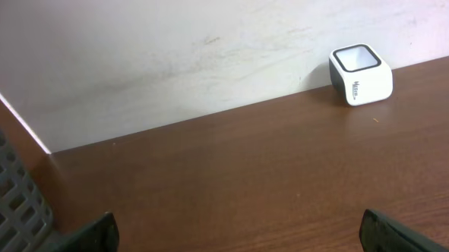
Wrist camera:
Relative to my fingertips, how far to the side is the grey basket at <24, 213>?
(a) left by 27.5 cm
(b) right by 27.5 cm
a
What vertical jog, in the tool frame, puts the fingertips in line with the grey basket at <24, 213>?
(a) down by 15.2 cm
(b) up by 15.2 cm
a
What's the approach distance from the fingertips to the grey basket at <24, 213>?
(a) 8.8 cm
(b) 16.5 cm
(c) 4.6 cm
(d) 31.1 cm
b
